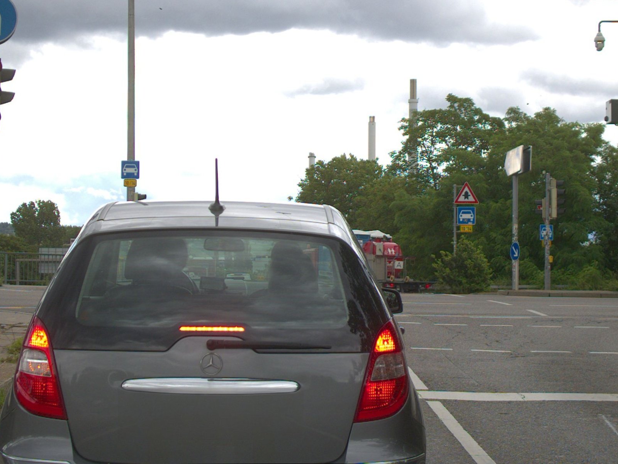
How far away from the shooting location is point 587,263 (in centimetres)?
5238

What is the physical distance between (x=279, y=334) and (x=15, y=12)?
10.8 metres

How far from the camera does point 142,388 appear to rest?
505 centimetres

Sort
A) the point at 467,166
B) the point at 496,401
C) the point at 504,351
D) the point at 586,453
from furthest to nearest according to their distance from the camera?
1. the point at 467,166
2. the point at 504,351
3. the point at 496,401
4. the point at 586,453

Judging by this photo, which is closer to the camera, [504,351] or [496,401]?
[496,401]

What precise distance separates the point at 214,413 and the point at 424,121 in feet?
235

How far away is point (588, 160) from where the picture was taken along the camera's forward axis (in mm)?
53656

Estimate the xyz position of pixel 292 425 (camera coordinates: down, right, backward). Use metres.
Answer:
(0.73, -0.06, -5.07)

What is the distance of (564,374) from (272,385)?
29.0 ft

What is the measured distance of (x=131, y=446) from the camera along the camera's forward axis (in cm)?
499

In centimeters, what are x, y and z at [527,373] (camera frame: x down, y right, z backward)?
(143, 223, -1353)

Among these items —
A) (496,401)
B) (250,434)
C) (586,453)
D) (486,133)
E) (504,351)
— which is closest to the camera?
(250,434)

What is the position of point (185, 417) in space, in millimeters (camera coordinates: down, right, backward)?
(703, -472, -5054)

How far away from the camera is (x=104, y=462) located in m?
5.04

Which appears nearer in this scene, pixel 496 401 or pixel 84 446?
pixel 84 446

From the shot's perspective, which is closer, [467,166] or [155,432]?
[155,432]

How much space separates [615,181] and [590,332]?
3669 centimetres

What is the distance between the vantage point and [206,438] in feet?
17.1

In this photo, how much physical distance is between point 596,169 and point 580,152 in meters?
1.11

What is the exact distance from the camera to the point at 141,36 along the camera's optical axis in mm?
46280

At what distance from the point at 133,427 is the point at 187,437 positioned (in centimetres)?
24

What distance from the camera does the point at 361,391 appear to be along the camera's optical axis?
16.7ft

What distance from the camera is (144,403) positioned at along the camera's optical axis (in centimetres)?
509
